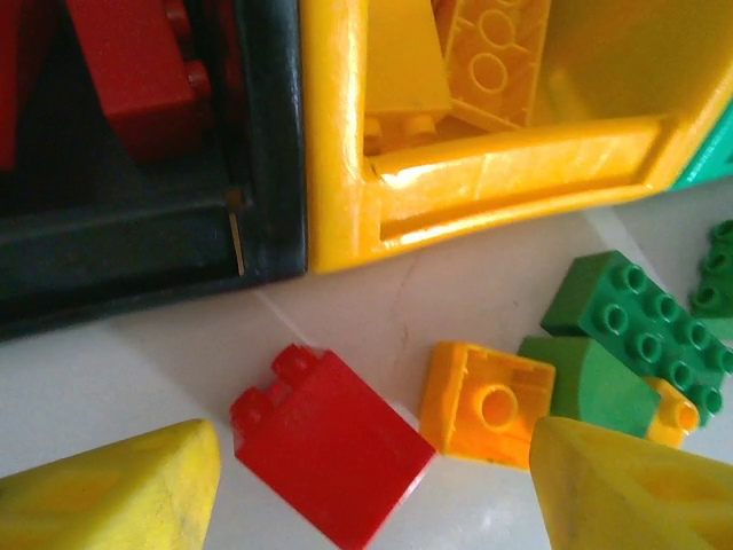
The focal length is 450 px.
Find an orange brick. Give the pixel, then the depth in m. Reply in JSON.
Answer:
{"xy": [487, 400], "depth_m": 0.131}

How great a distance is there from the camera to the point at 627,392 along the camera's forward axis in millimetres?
132

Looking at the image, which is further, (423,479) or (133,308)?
(423,479)

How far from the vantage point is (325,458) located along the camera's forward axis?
10.4cm

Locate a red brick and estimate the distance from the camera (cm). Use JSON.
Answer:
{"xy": [332, 441], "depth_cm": 10.5}

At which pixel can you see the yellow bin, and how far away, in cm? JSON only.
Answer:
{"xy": [503, 172], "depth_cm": 11.5}

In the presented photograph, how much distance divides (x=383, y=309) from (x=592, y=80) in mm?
105

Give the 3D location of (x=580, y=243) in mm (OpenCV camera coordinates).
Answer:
(81, -12, 171)

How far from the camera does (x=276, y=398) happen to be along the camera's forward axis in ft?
0.350

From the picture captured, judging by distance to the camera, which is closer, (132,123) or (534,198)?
(132,123)

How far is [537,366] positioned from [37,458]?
0.450ft

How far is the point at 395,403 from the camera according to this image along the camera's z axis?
0.468 ft

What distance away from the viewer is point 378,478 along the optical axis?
107 mm

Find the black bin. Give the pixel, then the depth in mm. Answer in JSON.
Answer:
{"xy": [269, 149], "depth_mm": 81}

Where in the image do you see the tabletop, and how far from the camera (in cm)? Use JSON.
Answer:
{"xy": [149, 379], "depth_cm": 12.3}

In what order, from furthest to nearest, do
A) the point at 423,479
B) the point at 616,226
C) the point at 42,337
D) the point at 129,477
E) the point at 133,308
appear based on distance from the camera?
the point at 616,226, the point at 423,479, the point at 42,337, the point at 133,308, the point at 129,477

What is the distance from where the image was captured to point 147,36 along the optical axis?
3.91 inches

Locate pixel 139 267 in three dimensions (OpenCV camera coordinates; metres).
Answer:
(-0.047, -0.001, 0.092)

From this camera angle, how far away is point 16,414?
11.3cm

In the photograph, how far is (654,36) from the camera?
0.129 metres
